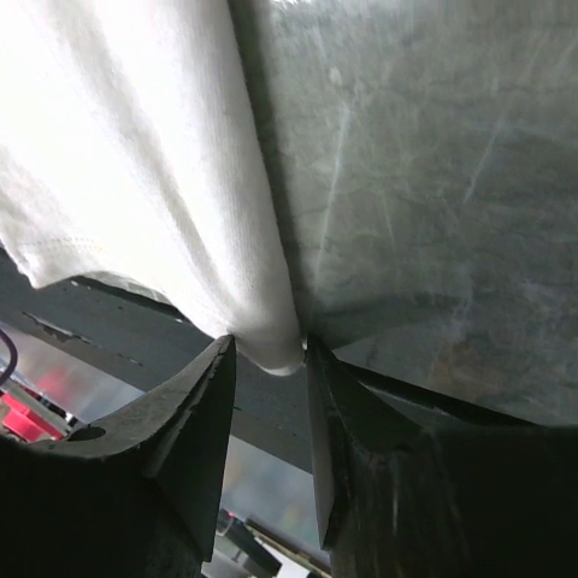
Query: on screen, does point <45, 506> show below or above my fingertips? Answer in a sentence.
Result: Point <45, 506> appears below the fingertips in the camera image.
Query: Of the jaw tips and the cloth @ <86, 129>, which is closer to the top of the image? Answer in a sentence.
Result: The cloth @ <86, 129> is closer to the top edge than the jaw tips.
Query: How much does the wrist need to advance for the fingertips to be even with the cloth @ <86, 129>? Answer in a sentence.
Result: Along where the gripper points, the separation between its tips and the cloth @ <86, 129> is 20 millimeters.
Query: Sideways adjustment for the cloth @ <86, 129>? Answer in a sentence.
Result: To be in line with the cloth @ <86, 129>, the fingertips should slide 43 millimeters left.
